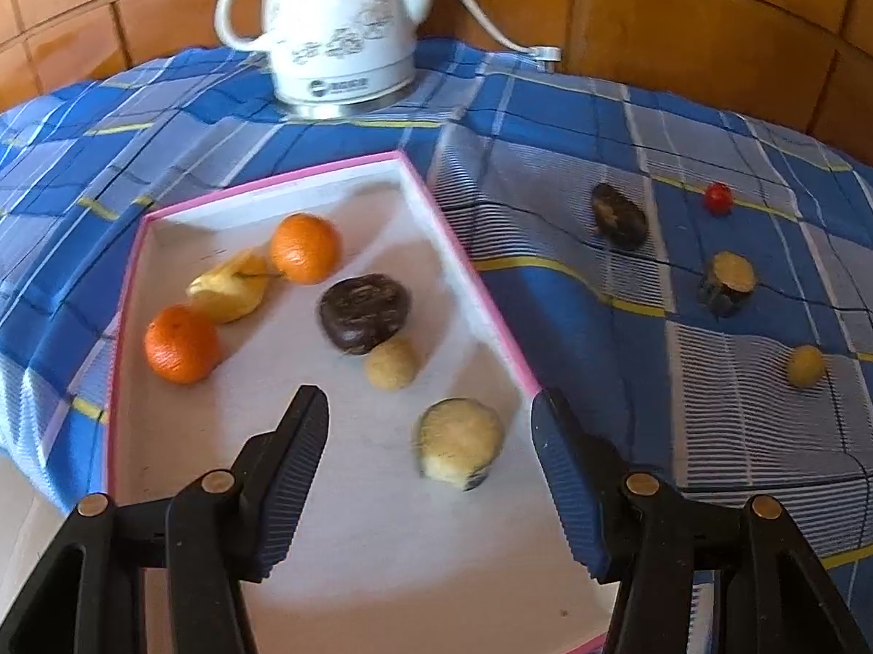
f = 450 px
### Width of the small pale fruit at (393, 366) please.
2.4 centimetres

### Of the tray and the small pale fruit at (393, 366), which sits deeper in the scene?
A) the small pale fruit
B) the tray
A)

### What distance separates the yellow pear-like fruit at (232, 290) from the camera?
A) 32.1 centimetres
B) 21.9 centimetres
B)

